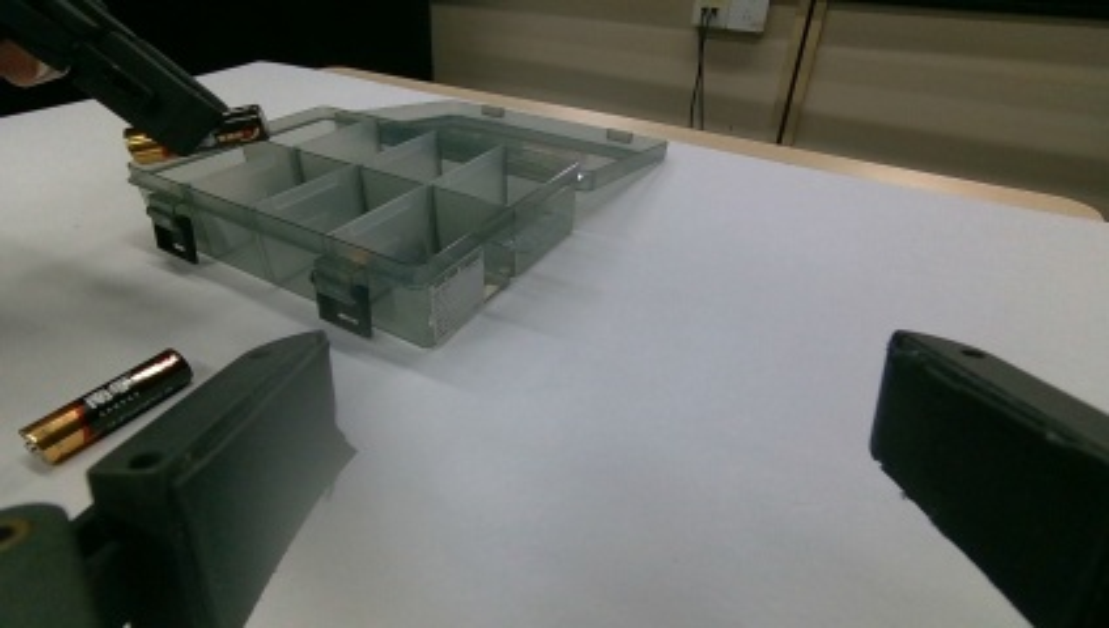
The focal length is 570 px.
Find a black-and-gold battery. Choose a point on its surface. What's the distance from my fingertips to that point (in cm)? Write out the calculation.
Where the fingertips would meet: at (598, 346), depth ≈ 11.2 cm
Black-and-gold battery: at (103, 412), depth ≈ 18.9 cm
Forward = object depth - fingertip depth = 18.9 - 11.2 = 7.7 cm
Right of the fingertips ≈ -16.0 cm
Down from the fingertips ≈ 2.7 cm
Distance = √(forward² + right² + down²) = √(7.7² + (-16.0)² + 2.7²) = 18.0 cm
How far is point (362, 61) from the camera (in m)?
1.24
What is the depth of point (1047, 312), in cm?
26.2
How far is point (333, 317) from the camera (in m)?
0.24
